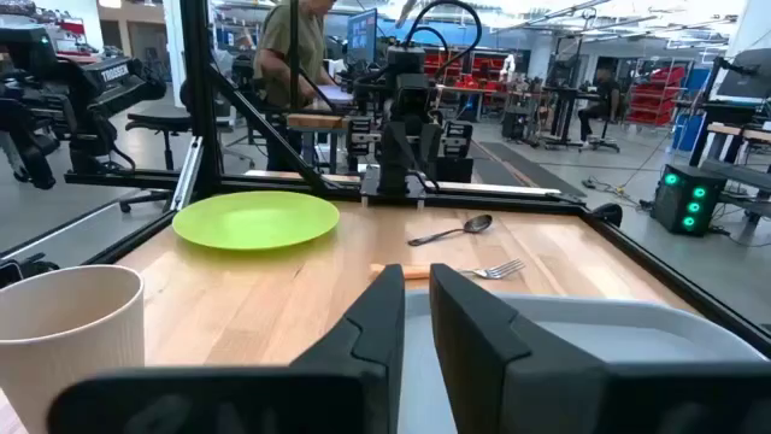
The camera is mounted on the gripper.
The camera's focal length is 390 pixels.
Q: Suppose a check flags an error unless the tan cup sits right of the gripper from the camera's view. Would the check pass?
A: no
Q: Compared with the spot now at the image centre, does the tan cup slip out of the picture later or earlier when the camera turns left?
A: later
